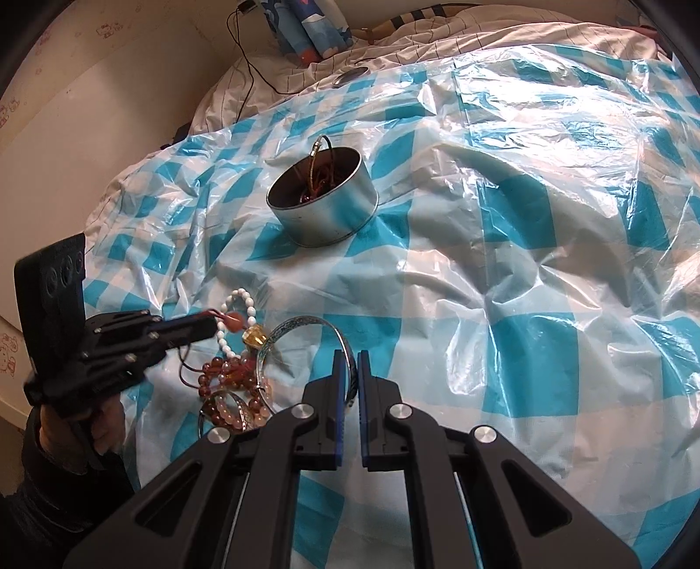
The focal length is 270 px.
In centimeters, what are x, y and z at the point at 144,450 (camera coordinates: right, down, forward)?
(-19.9, 15.0, 16.7)

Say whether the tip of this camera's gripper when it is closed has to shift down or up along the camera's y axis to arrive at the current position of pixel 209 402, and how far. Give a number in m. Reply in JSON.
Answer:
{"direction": "down", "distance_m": 0.052}

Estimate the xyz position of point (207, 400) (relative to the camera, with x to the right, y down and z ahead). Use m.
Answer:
(-0.120, 0.089, 0.189)

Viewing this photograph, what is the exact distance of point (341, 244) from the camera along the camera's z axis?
0.23 m

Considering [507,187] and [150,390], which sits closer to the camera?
[507,187]

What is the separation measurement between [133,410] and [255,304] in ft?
0.61

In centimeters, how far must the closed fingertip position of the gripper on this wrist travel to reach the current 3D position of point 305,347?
6.8

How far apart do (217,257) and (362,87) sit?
0.44 metres

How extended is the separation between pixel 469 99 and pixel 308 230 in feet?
0.89

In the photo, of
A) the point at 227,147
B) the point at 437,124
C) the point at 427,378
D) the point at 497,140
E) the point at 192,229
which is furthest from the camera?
the point at 227,147

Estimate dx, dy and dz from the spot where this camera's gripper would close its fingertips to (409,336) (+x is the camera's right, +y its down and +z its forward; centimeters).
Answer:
(3.3, -1.1, 2.6)

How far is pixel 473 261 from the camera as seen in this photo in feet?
0.53

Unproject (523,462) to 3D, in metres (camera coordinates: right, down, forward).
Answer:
(0.046, 0.045, 0.050)

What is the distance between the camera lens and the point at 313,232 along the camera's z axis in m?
0.23

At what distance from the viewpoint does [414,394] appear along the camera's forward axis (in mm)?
130

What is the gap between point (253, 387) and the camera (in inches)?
7.39

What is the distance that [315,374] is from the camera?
0.563ft

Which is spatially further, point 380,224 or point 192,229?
point 192,229

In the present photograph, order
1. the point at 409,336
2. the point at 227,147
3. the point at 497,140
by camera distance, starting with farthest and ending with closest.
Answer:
1. the point at 227,147
2. the point at 497,140
3. the point at 409,336

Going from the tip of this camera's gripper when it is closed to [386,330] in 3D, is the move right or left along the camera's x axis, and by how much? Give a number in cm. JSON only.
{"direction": "right", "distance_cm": 2.0}

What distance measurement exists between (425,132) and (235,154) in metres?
0.49

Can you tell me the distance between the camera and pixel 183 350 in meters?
0.24

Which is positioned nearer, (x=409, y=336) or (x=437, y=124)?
(x=409, y=336)

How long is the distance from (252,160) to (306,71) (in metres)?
0.43

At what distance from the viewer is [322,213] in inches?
8.45

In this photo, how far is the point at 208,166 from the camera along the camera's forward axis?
0.52m

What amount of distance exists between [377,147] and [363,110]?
0.13 m
